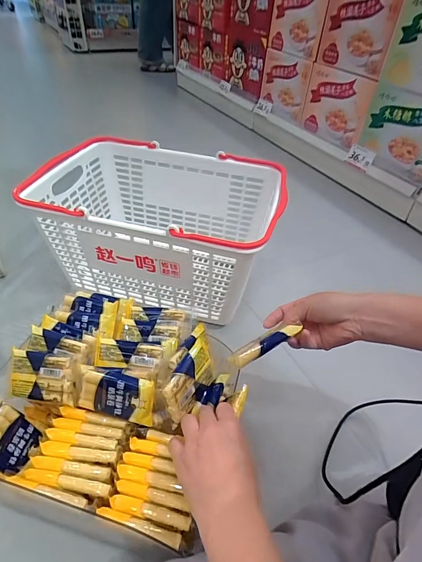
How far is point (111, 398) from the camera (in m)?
0.408
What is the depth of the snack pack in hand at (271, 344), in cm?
43.2
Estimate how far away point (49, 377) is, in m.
0.425
